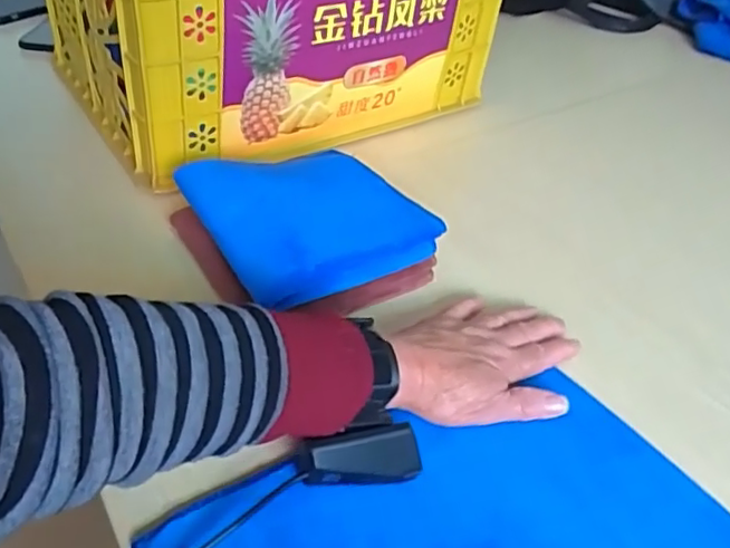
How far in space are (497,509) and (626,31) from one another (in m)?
1.076

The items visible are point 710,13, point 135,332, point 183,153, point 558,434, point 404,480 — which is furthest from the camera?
point 710,13

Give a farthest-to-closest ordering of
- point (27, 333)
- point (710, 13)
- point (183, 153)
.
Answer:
point (710, 13) > point (183, 153) > point (27, 333)

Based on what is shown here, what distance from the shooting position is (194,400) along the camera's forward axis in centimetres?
33.5

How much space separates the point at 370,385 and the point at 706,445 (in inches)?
9.42

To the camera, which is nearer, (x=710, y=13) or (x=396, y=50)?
(x=396, y=50)

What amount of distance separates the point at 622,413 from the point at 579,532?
0.348ft

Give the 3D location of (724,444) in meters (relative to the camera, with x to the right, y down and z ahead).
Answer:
(0.235, 0.109, 0.495)

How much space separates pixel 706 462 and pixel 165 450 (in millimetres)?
354

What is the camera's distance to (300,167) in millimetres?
617

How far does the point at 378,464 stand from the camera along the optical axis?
1.372 ft

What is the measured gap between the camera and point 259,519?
39.2cm

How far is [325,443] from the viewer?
0.412 metres

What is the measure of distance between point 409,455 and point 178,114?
1.265ft

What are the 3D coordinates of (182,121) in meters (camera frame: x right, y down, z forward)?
(-0.181, -0.151, 0.628)

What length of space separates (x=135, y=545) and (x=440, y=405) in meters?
0.201

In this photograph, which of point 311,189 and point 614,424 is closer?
point 614,424

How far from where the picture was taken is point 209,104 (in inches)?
24.93

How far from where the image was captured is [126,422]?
1.009 feet

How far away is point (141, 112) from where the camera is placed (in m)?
0.609

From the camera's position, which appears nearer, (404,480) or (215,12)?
(404,480)

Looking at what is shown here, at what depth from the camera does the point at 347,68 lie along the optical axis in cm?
71.6

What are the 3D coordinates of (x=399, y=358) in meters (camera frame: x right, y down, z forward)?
(0.019, 0.051, 0.440)
